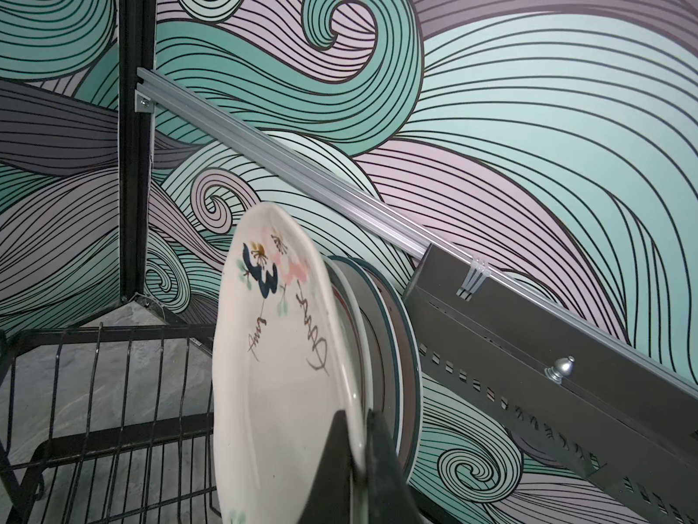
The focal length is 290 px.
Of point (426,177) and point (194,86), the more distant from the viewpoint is point (194,86).
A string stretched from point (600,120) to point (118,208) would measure 69.7 cm.
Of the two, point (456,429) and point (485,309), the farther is point (456,429).
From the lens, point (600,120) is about 27.3 cm away.
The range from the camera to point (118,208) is 52.9 cm.
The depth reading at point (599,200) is 29.4 cm.
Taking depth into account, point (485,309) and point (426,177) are 16.1 cm apart.
